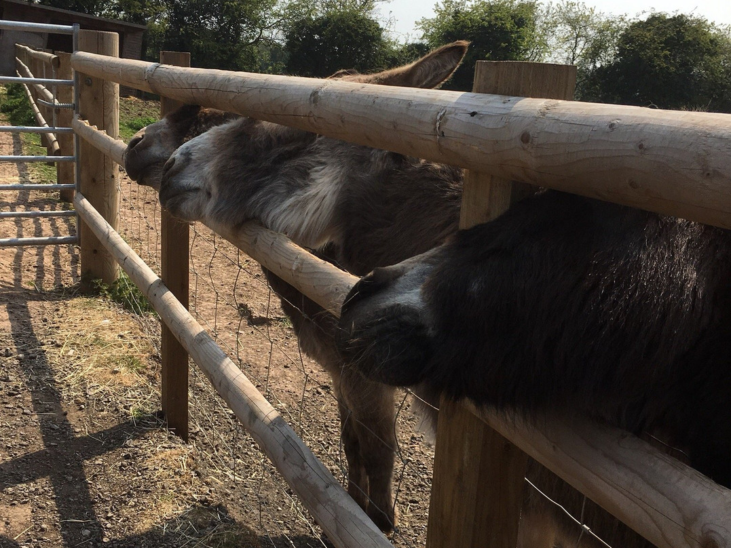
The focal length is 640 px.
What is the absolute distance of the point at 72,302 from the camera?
202 inches

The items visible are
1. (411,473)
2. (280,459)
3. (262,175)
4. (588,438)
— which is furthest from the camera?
(411,473)

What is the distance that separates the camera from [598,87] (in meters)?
17.6

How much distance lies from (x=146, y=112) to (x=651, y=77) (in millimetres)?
12784

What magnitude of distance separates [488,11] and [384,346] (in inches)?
863

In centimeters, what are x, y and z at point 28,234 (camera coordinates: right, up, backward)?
(-351, 41, -672)

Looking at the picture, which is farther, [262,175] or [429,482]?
[429,482]

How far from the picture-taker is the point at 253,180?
2.45 metres

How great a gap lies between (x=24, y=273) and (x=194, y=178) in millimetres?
3748

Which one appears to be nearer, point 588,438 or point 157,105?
point 588,438

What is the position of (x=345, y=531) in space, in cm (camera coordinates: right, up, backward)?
(-5, -67, -168)

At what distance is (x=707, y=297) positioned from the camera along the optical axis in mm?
1269

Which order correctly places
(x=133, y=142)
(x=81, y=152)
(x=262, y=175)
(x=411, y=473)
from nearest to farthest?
(x=262, y=175) < (x=133, y=142) < (x=411, y=473) < (x=81, y=152)

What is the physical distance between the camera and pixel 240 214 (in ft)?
7.95

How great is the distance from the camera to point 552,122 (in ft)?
3.40

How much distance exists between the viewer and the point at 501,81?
3.98 ft

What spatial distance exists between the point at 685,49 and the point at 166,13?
1722 cm

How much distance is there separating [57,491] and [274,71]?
915 inches

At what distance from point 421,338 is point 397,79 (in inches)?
57.0

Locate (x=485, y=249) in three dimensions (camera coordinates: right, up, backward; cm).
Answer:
(22, 4, -120)

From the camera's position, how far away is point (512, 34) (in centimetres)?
1950

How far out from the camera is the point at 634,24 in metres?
19.1

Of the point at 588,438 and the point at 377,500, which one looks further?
the point at 377,500
